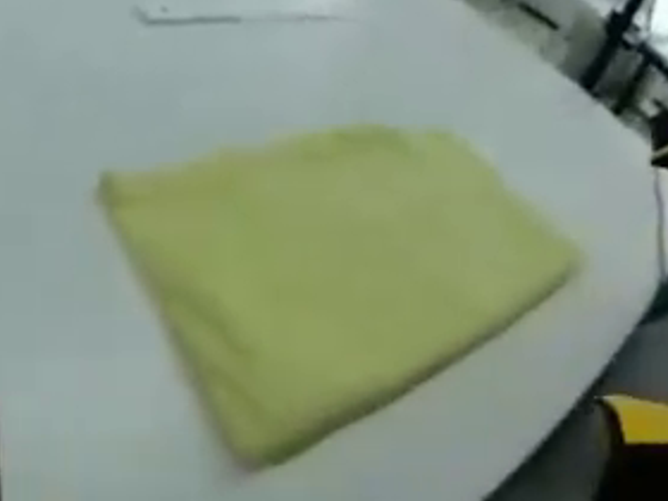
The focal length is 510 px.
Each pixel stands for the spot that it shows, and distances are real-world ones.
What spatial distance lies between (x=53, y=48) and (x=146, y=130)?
17.2 cm

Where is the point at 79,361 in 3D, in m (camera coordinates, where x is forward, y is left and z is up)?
(0.248, 0.137, -0.064)

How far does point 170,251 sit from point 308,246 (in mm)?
98

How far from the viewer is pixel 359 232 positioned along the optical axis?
386mm

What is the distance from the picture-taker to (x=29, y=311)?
0.833 ft

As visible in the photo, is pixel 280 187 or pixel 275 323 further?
pixel 280 187

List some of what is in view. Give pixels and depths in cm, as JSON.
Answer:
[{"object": "yellow cloth", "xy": [330, 268], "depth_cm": 35.1}]

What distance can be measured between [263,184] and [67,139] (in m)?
0.16

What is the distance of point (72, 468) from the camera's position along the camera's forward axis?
0.685 feet

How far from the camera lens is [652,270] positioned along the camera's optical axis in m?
0.50

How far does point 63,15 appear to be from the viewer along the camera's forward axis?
481 mm

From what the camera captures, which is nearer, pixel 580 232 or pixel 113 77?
pixel 113 77

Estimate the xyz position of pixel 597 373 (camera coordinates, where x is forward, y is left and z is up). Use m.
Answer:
(0.367, -0.216, -0.105)

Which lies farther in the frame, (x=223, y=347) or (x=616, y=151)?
(x=616, y=151)

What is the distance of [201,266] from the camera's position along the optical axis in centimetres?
31.4

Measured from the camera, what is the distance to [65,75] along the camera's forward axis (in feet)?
1.34

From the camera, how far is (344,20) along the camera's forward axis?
697mm

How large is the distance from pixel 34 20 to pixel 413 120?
451 millimetres
